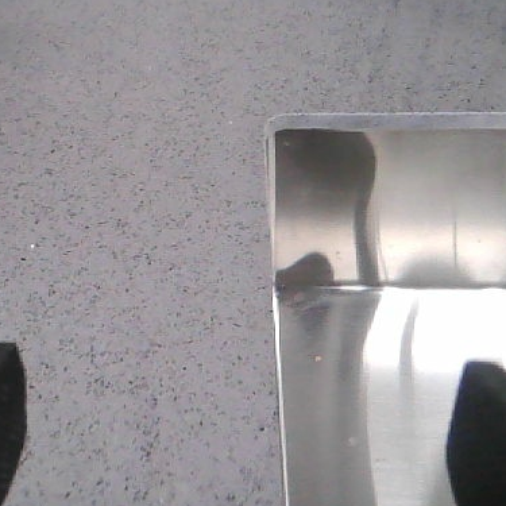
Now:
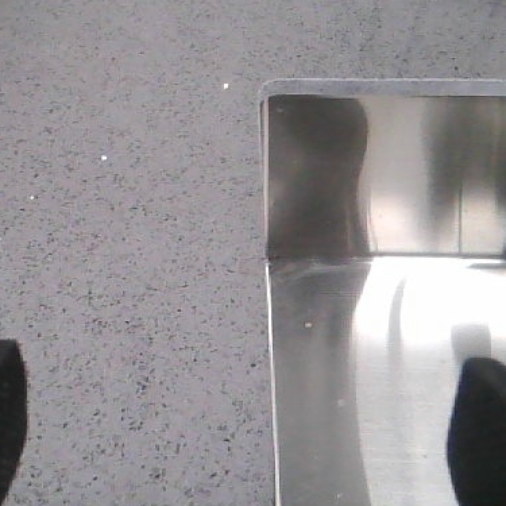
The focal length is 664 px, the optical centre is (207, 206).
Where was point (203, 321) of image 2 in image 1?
[209, 381]
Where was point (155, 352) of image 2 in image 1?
[160, 412]
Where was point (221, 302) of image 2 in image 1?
[228, 360]
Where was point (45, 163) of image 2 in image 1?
[46, 208]
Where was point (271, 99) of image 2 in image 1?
[278, 133]
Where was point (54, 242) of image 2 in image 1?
[56, 294]
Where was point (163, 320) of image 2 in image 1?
[168, 379]
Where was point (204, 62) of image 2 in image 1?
[208, 96]
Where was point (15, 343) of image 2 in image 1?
on the gripper
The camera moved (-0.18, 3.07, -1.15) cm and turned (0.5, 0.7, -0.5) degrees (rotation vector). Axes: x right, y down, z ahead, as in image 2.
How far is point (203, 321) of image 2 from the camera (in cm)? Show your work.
Match in image 1: (209, 381)
Lens distortion: small
Corrected for the turn = (209, 381) rotated by (-0.5, -0.7, 0.5) degrees = (199, 387)
Parallax in y = 387 - 321 = 66 px
Pixels from centre = 387 - 206 = 181 px
Depth = (focal length × move down - pixels from centre × move ahead) / parallax = (664 × 3.07 - 181 × (-1.15)) / 66 = (2038.48 - (-208.15)) / 66 = 2246.63 / 66 = 34.0 cm
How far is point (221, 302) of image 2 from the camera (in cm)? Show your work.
Match in image 1: (228, 360)
Lens distortion: small
Corrected for the turn = (228, 360) rotated by (-0.5, -0.7, 0.5) degrees = (219, 366)
Parallax in y = 366 - 302 = 64 px
Pixels from centre = 366 - 206 = 160 px
Depth = (focal length × move down - pixels from centre × move ahead) / parallax = (664 × 3.07 - 160 × (-1.15)) / 64 = (2038.48 - (-184)) / 64 = 2222.48 / 64 = 34.7 cm
